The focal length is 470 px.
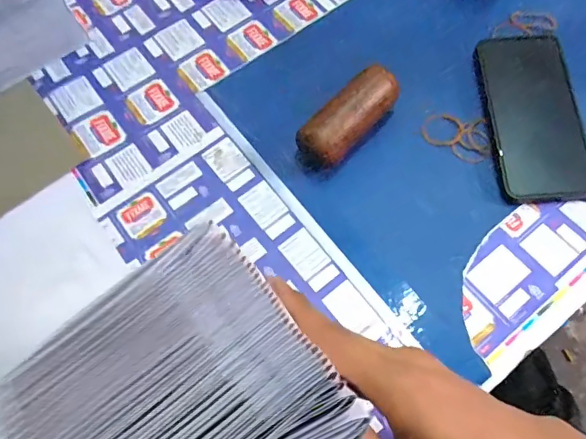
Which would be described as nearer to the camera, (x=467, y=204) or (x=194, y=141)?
(x=467, y=204)

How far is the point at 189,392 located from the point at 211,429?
0.048 ft

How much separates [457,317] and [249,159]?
0.729 ft

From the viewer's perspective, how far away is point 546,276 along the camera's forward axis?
1.164 feet

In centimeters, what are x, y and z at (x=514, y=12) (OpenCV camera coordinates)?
(22.3, -20.9, 46.3)

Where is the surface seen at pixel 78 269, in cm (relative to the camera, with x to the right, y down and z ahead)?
(-17.7, 4.2, 40.9)

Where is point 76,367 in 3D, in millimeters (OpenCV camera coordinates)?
(-78, 54, 180)

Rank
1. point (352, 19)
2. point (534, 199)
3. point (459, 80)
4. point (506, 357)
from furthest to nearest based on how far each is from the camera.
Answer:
point (352, 19) → point (459, 80) → point (534, 199) → point (506, 357)

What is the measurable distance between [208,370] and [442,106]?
1.123 feet

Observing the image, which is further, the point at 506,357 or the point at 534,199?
the point at 534,199

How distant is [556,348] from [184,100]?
3.310ft

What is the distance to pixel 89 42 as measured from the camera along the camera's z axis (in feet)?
1.637

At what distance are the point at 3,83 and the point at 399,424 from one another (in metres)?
0.477

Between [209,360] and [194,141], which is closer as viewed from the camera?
[209,360]

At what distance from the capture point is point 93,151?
0.452 m

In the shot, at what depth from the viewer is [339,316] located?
36.6 centimetres

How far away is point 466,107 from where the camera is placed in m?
0.421

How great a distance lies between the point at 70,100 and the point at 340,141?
272mm

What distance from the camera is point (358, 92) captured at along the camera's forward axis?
1.291 ft

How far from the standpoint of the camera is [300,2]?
49.9 centimetres

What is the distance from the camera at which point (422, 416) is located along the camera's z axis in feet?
0.673

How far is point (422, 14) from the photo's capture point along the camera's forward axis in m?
0.478

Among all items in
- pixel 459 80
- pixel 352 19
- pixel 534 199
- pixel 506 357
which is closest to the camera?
pixel 506 357
